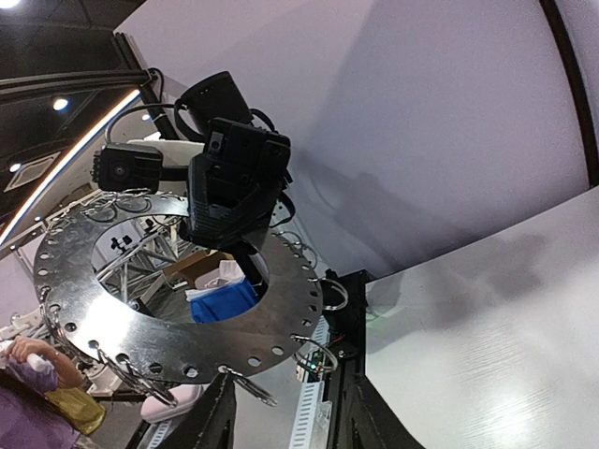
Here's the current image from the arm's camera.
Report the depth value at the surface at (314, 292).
15.0 cm

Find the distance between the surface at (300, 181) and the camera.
76.3 cm

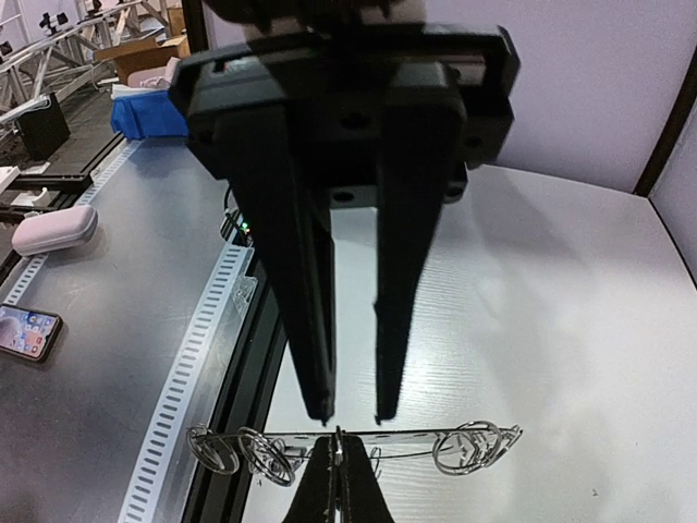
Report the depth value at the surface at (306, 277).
8.4 cm

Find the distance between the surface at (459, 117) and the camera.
7.4 cm

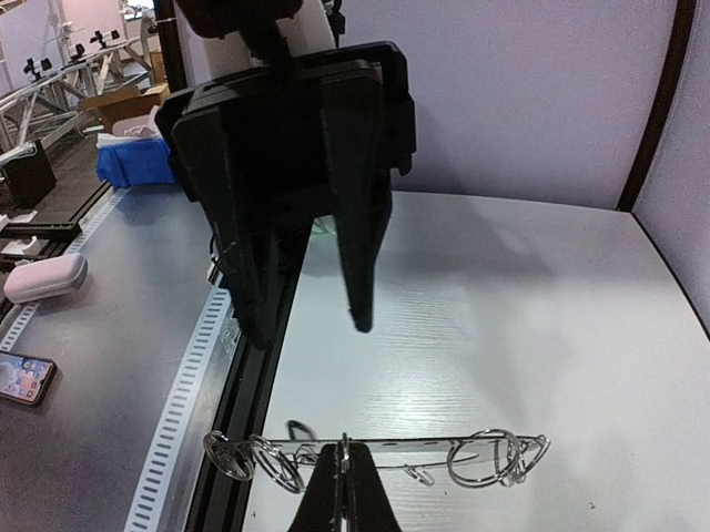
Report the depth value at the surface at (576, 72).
58.7 cm

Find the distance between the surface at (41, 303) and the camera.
52.2 cm

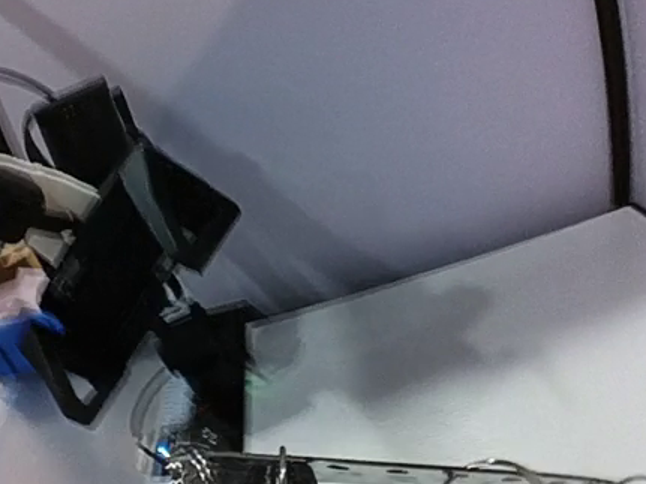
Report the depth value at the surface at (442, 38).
72.7 cm

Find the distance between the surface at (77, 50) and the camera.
64.5 cm

